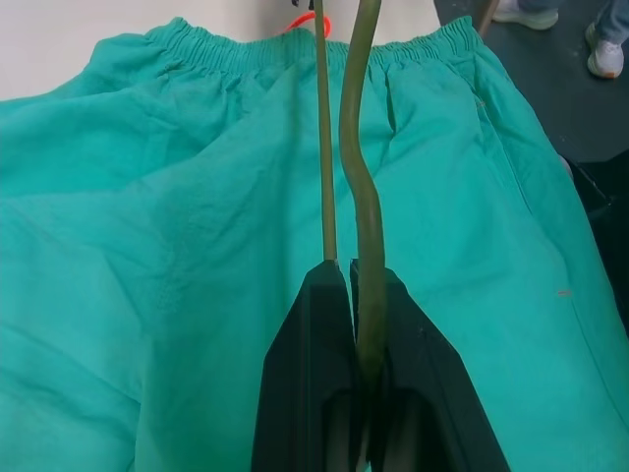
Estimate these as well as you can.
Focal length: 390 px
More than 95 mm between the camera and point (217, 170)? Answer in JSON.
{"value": true}

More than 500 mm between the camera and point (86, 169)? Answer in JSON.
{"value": false}

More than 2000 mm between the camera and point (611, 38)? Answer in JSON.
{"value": false}

